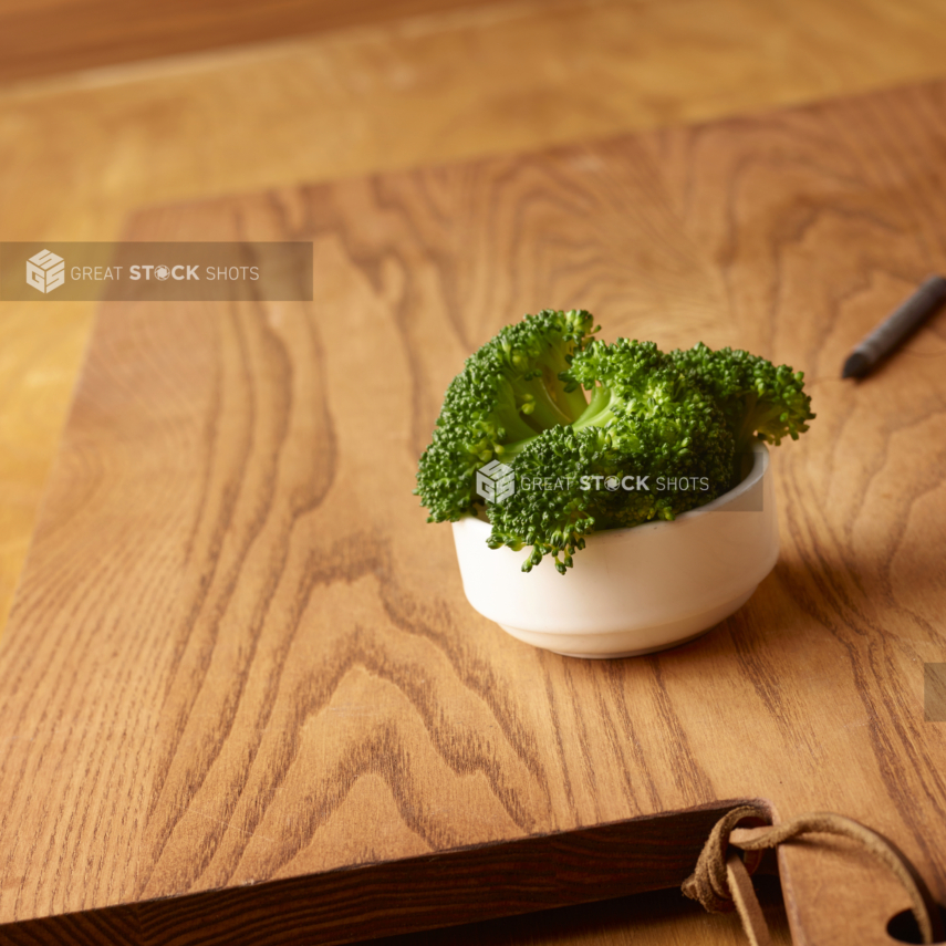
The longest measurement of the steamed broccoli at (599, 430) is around 4.7 in.
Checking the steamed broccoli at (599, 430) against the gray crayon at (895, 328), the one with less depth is the steamed broccoli.
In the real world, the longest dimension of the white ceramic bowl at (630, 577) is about 3.7 in.
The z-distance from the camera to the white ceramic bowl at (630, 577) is 21.9 in.
